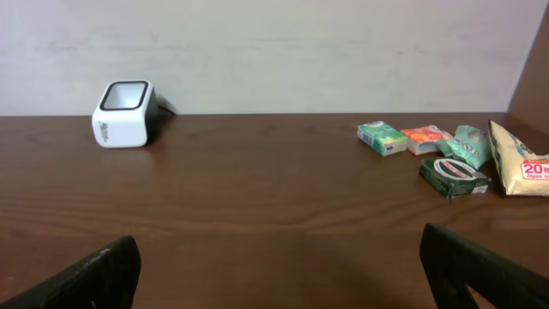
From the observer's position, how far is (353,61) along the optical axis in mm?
571

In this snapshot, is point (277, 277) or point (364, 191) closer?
point (277, 277)

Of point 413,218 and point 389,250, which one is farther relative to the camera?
point 413,218

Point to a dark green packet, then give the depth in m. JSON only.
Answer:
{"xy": [454, 177], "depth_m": 0.378}

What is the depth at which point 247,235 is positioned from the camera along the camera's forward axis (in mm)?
322

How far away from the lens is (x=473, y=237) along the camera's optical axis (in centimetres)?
31.6

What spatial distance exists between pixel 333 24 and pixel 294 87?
0.142 meters

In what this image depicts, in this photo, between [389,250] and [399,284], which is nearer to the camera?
[399,284]

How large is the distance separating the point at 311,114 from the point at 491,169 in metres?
0.337

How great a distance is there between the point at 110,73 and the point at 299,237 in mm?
522

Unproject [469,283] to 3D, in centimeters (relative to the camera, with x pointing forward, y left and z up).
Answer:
(7.2, -5.2, -3.4)

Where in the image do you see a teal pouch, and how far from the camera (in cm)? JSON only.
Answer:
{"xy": [467, 143], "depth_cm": 43.4}

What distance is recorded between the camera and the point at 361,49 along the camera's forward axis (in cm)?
56.0

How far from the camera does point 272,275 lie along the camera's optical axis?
27.6 cm

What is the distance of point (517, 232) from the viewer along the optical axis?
1.055 feet

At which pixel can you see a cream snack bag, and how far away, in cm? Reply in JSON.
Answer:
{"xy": [519, 161], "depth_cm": 37.0}

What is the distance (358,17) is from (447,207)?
377 millimetres

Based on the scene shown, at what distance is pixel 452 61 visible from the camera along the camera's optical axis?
0.575m

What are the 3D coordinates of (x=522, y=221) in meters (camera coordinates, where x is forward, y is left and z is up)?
(0.336, -0.306, -0.084)

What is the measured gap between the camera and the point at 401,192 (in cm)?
38.7

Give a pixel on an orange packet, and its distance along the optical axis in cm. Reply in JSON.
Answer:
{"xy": [426, 140], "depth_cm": 46.2}
